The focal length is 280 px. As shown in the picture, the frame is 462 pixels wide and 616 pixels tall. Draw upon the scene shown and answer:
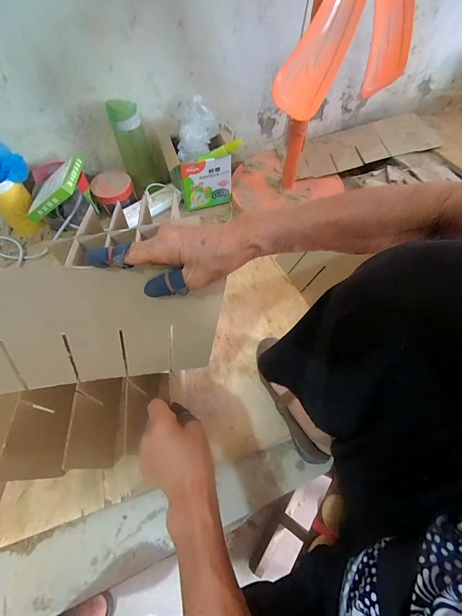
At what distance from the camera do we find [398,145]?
845mm

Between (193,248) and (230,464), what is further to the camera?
(230,464)

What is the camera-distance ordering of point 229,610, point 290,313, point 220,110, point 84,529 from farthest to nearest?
point 220,110 → point 290,313 → point 84,529 → point 229,610

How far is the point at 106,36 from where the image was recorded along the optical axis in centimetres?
58.6

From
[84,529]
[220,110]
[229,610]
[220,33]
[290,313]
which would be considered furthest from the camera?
[220,110]

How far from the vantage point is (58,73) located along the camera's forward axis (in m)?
0.59

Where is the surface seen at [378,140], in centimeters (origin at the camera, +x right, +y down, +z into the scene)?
(44.6, -50.7, 83.8)

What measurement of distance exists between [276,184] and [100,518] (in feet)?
2.78

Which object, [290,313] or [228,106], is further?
[228,106]

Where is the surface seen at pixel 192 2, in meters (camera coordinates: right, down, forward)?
(-0.095, -0.754, 0.685)

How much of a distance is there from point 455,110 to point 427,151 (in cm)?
38.4

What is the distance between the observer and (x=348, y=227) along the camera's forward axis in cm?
26.9

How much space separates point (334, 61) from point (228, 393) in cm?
55.6

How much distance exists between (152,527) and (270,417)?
26.1 cm

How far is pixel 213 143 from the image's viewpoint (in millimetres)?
721

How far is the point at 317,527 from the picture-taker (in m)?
0.40

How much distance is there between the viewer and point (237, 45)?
0.70m

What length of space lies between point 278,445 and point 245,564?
333mm

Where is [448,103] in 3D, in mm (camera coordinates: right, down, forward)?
(760, -714, 971)

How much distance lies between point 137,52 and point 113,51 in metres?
0.05

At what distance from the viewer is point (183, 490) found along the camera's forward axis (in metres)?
0.28

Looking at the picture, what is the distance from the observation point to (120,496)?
18.17 inches
